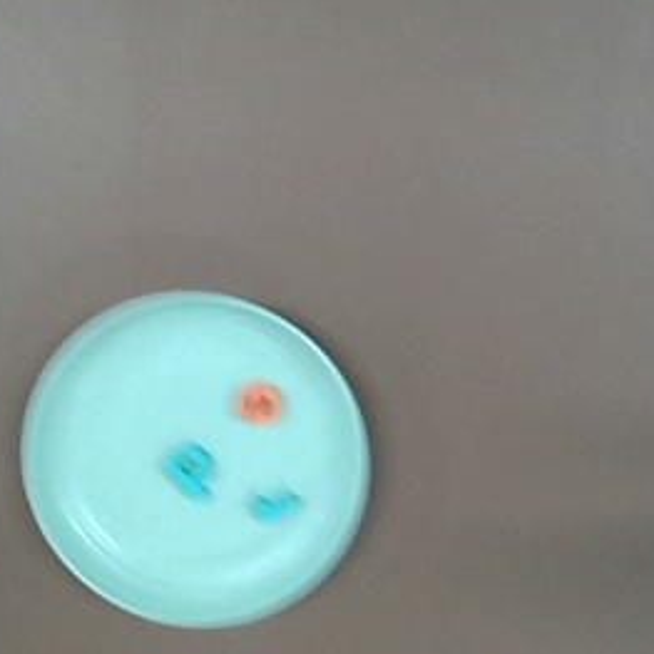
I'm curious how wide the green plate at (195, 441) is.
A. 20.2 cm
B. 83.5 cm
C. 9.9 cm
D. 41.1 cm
A
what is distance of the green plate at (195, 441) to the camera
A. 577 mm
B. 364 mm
A
